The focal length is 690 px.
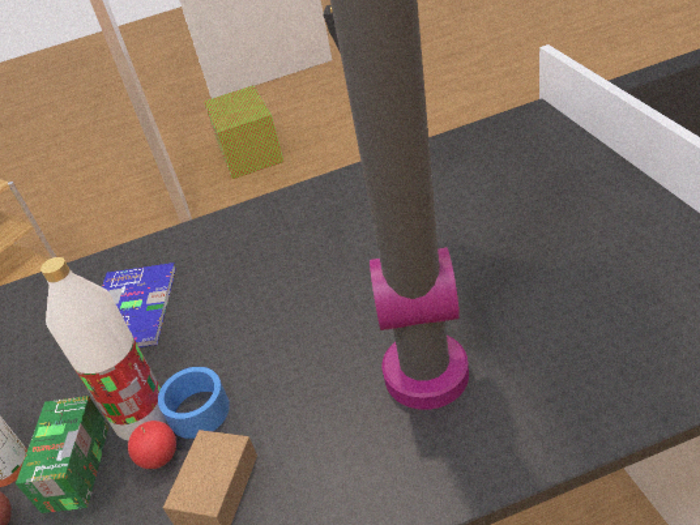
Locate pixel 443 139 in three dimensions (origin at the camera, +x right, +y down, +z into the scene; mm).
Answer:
(199, -263, 1486)

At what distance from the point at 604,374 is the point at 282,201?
713 millimetres

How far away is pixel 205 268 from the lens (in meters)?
1.290

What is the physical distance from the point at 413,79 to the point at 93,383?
0.607 meters

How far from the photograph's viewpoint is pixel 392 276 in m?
0.833

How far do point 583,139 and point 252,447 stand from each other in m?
0.902

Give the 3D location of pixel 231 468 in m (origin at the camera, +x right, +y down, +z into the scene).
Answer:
(-0.153, 0.267, 0.896)

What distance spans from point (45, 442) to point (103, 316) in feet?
0.703

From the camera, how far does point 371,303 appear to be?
1.149m

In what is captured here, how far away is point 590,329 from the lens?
1.034m

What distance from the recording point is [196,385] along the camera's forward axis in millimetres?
1054

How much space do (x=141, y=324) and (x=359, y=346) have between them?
1.273 feet

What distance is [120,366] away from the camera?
92.5 centimetres

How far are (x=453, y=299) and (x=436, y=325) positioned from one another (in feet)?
0.215

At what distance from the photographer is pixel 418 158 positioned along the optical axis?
2.238 ft

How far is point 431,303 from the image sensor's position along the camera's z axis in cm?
85.9

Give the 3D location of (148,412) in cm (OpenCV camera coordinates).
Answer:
(-29.1, 21.6, 99.3)

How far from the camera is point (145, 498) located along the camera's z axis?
3.075 feet
